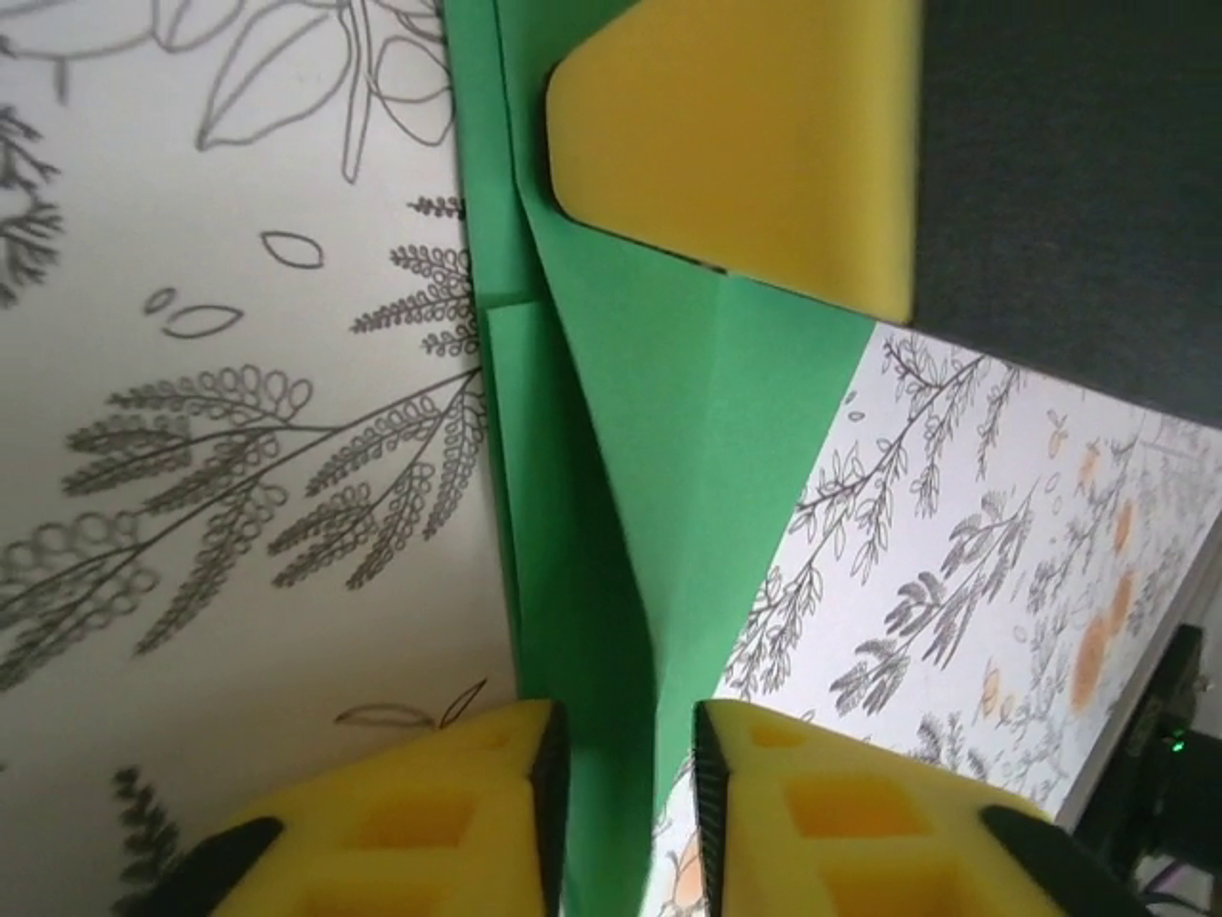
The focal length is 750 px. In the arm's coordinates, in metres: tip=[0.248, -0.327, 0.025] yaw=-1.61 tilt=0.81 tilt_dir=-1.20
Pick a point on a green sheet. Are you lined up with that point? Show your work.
Green sheet: at (715, 377)
Spot straight below the gripper: (583, 707)
Error right in the picture ≈ 0.023 m
Error up in the picture ≈ 0.043 m
Picture right, in the arm's axes = (cos(yaw), sin(yaw)) = (cos(-1.61), sin(-1.61)) = (-0.039, -0.999)
Picture up, in the arm's axes = (-sin(yaw), cos(yaw)) = (0.999, -0.039)
Move = error right × picture right + error up × picture up = 0.023 × (-0.039, -0.999) + 0.043 × (0.999, -0.039) = (0.042, -0.025) m
Target = tip + move = (0.248, -0.327) + (0.042, -0.025) = (0.290, -0.352) m
Distance to move = √(0.042² + (-0.025)²) = 0.049 m
Lined up (within 0.02 m)? 0.049 ≥ 0.02, so no
